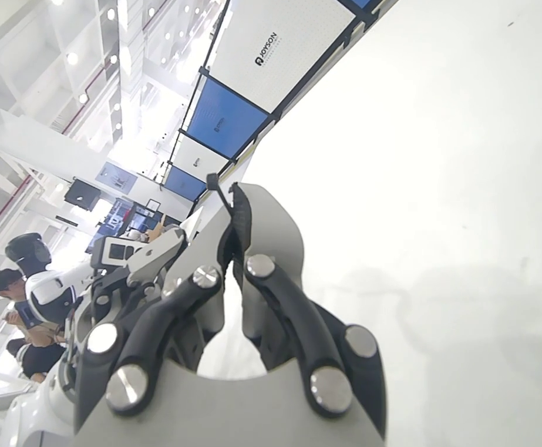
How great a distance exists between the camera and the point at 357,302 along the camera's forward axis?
0.672ft

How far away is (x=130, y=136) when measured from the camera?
622.8cm

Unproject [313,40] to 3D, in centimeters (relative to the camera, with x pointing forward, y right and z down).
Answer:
(224.7, 36.2, -158.4)

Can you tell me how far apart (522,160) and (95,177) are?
5.716m

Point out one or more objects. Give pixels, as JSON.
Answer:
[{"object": "black zip tie", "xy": [212, 180]}]

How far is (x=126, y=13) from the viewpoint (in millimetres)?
5761

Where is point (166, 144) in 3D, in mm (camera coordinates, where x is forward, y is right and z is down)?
(6241, -2598, -1997)

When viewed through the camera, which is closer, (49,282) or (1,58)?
(49,282)

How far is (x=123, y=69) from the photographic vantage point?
628.2 centimetres

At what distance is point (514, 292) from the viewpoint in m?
0.135

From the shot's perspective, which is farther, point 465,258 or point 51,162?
point 51,162

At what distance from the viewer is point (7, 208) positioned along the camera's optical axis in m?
5.312

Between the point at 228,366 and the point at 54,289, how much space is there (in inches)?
56.70

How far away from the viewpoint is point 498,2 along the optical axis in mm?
214

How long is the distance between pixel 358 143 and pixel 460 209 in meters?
0.146

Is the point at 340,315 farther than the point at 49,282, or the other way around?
the point at 49,282

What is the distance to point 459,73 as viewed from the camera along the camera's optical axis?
0.219 metres

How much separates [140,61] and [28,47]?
253.5 centimetres
